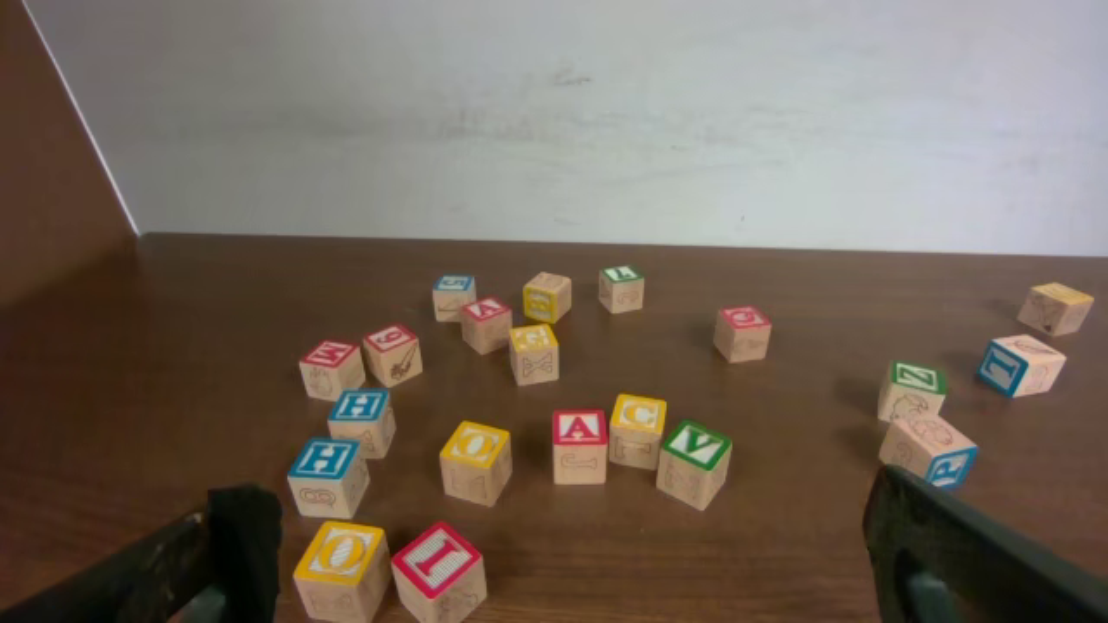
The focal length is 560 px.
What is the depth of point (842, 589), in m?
0.266
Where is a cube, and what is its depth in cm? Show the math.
Position in the image: (695, 461)
Endpoints: (677, 497), (709, 432)
Span in pixels = sqrt((709 - 677)^2 + (497 - 432)^2) = 72 px
Actual span: about 4.0 cm
Depth = focal length * actual span / span in pixels = 560 * 4.0 / 72 = 31.1 cm
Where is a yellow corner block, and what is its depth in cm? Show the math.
Position in the image: (336, 559)
Endpoints: (335, 584), (343, 524)
Span in pixels = sqrt((343 - 335)^2 + (584 - 524)^2) = 61 px
Actual span: about 2.8 cm
Depth = focal length * actual span / span in pixels = 560 * 2.8 / 61 = 25.7 cm
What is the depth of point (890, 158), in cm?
55.2
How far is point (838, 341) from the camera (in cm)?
45.1
